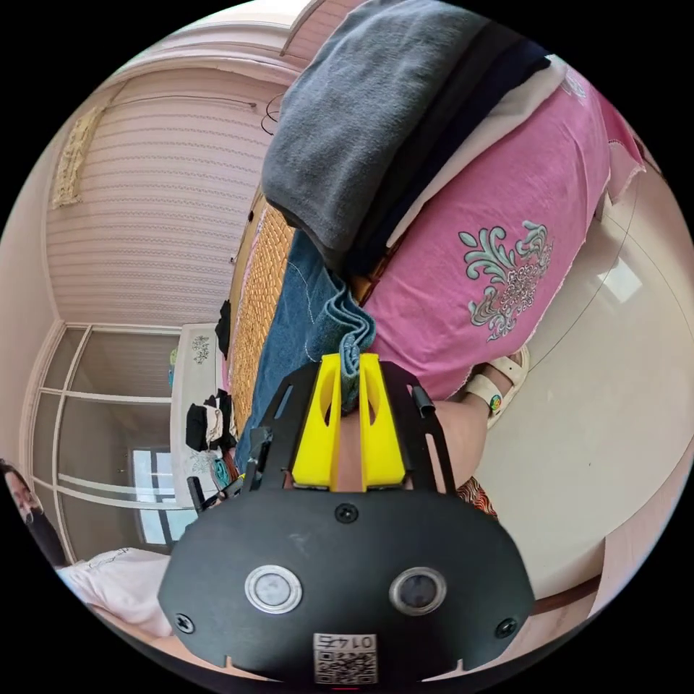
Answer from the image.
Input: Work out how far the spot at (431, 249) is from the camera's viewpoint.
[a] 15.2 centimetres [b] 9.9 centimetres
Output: a
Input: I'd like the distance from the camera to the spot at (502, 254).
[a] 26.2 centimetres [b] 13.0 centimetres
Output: b
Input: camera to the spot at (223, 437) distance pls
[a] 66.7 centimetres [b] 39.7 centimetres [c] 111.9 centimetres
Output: c
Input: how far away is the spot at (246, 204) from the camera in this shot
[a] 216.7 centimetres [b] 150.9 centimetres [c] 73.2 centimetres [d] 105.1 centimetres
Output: b
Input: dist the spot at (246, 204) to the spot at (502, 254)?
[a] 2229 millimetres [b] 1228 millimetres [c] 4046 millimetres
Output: a
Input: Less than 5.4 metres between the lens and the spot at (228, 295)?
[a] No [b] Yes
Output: b
